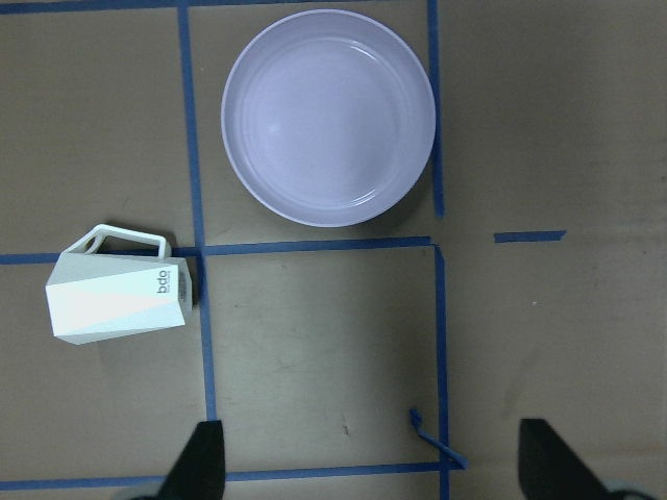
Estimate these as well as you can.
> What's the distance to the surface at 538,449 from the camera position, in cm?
Looks like 13.2 centimetres.
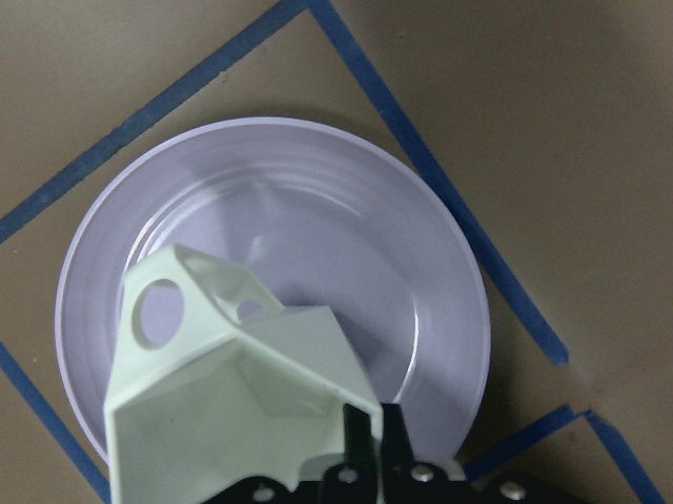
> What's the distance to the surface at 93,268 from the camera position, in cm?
Looks like 23.2 centimetres.
